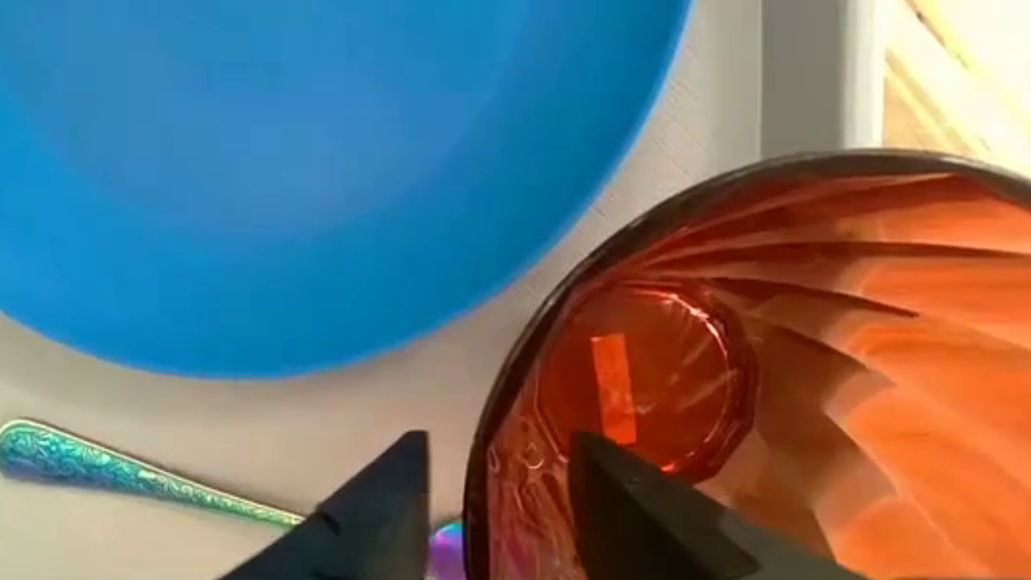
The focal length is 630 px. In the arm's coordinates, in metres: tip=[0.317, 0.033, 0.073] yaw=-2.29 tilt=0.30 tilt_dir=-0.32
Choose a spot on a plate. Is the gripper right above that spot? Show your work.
Plate: at (232, 184)
Spot straight below the gripper: (516, 386)
Error right in the picture ≈ -0.083 m
Error up in the picture ≈ 0.058 m
Picture right, in the arm's axes = (cos(yaw), sin(yaw)) = (cos(-2.29), sin(-2.29)) = (-0.659, -0.752)
Picture up, in the arm's axes = (-sin(yaw), cos(yaw)) = (0.752, -0.659)
Move = error right × picture right + error up × picture up = -0.083 × (-0.659, -0.752) + 0.058 × (0.752, -0.659) = (0.098, 0.024) m
Target = tip + move = (0.317, 0.033) + (0.098, 0.024) = (0.415, 0.057) m
Length of the move = √(0.098² + 0.024²) = 0.101 m
Lined up (within 0.02 m)? 0.101 ≥ 0.02, so no
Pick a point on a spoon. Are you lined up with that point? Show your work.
Spoon: at (39, 453)
Spot straight below the gripper: (516, 386)
Error right in the picture ≈ -0.149 m
Error up in the picture ≈ -0.024 m
Picture right, in the arm's axes = (cos(yaw), sin(yaw)) = (cos(-2.29), sin(-2.29)) = (-0.659, -0.752)
Picture up, in the arm's axes = (-sin(yaw), cos(yaw)) = (0.752, -0.659)
Move = error right × picture right + error up × picture up = -0.149 × (-0.659, -0.752) + (-0.024) × (0.752, -0.659) = (0.080, 0.128) m
Target = tip + move = (0.317, 0.033) + (0.080, 0.128) = (0.397, 0.161) m
Length of the move = √(0.080² + 0.128²) = 0.151 m
Lined up (within 0.02 m)? 0.151 ≥ 0.02, so no
